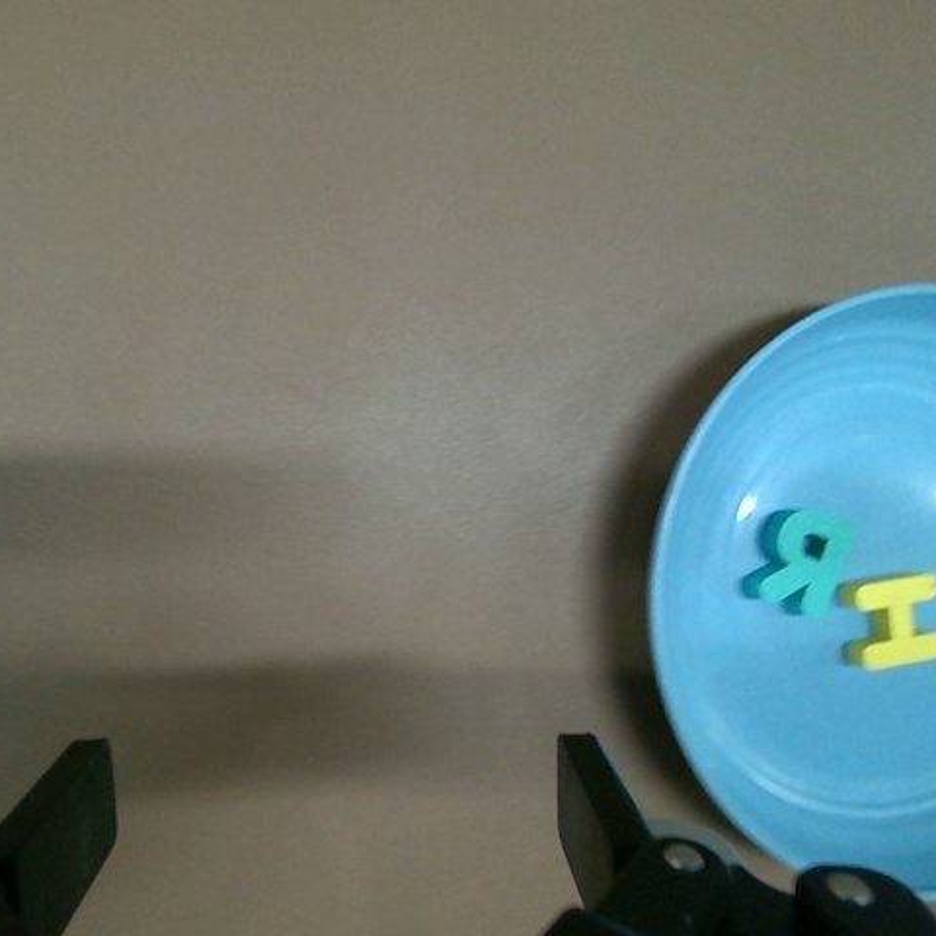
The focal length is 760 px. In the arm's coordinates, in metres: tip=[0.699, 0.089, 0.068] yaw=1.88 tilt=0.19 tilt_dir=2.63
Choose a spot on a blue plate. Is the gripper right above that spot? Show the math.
Blue plate: at (864, 420)
Where the gripper would land: (318, 666)
Offset right in the picture ≈ 0.188 m
Offset up in the picture ≈ 0.076 m
Picture right, in the arm's axes = (cos(yaw), sin(yaw)) = (cos(1.88), sin(1.88)) = (-0.304, 0.953)
Picture up, in the arm's axes = (-sin(yaw), cos(yaw)) = (-0.953, -0.304)
Move = offset right · picture right + offset up · picture up = 0.188 · (-0.304, 0.953) + 0.076 · (-0.953, -0.304) = (-0.130, 0.156) m
Target = tip + move = (0.699, 0.089) + (-0.130, 0.156) = (0.569, 0.245) m
Length of the move = √((-0.130)² + 0.156²) = 0.203 m
Lined up (within 0.02 m)? 0.203 ≥ 0.02, so no
